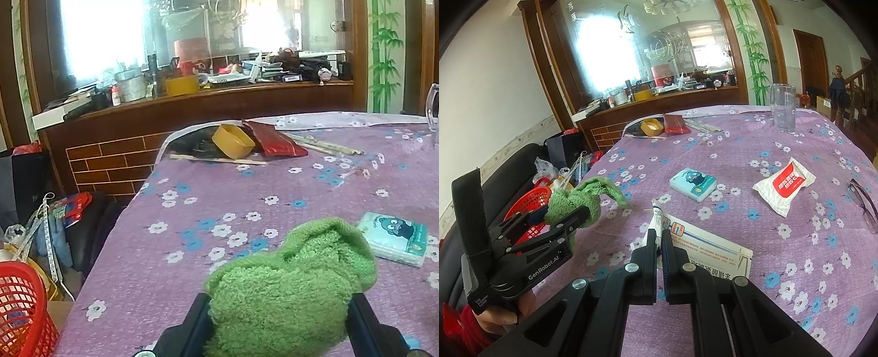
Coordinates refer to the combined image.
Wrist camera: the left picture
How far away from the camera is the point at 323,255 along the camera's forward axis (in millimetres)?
122

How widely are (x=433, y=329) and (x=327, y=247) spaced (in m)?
0.146

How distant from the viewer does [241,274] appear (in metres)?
0.102

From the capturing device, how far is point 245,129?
61.1 cm

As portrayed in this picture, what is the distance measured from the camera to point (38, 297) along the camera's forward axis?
0.228 m

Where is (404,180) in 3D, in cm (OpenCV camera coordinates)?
(28.0, -0.5, 39.4)

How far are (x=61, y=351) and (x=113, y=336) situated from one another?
2.25 inches

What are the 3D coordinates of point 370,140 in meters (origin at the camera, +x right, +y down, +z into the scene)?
(0.319, -0.092, 0.579)

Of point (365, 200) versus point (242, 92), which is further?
point (242, 92)

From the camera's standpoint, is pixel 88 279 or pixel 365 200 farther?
pixel 365 200

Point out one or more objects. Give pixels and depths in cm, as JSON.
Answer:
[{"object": "purple flowered table", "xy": [236, 198], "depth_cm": 41.3}, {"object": "fluffy green cloth", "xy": [284, 325], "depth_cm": 8.5}]

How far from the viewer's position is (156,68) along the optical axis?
3.422 ft

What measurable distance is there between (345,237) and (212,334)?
0.267ft

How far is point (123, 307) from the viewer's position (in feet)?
0.820

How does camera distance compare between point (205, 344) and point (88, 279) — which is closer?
point (205, 344)

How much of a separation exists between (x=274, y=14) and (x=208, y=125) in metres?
0.620

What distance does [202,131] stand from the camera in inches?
23.66

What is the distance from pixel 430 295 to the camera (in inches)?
7.66
